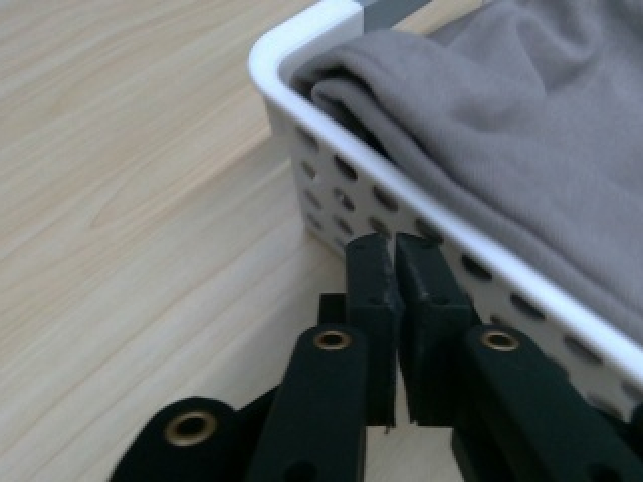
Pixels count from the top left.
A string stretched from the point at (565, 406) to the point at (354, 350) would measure 3.0 centimetres.
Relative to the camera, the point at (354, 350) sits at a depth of 6.7 centimetres.
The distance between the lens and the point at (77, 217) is 18.4 centimetres.
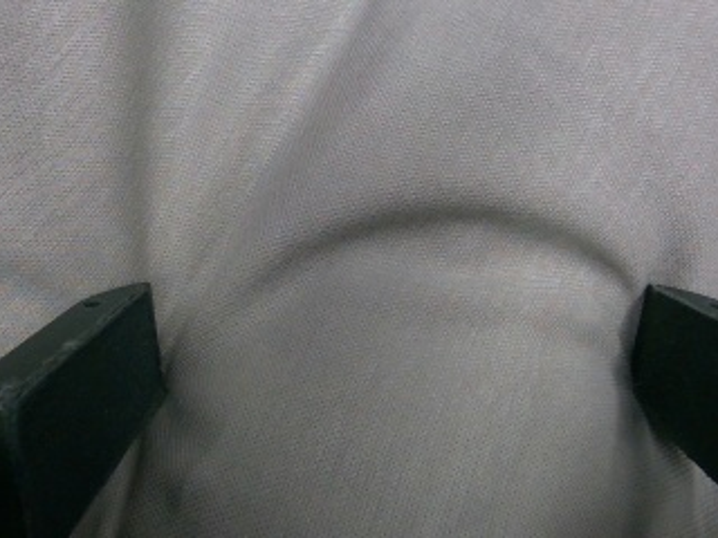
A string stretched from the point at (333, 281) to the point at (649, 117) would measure 8.7 centimetres.
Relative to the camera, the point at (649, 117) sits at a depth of 11.7 centimetres.
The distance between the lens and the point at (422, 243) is 9.6 centimetres.
